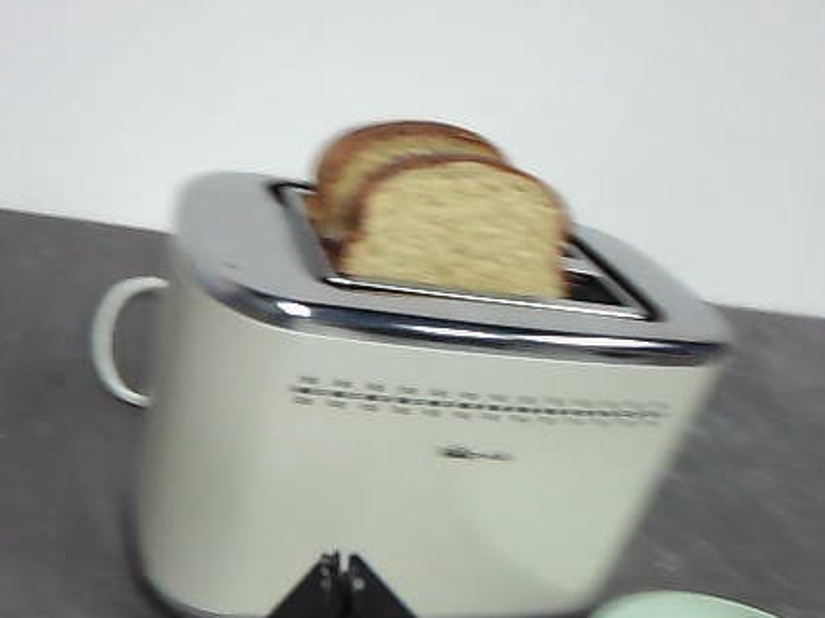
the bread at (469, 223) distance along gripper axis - 25.7 cm
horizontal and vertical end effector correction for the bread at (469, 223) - 5.4 cm right, 1.6 cm up
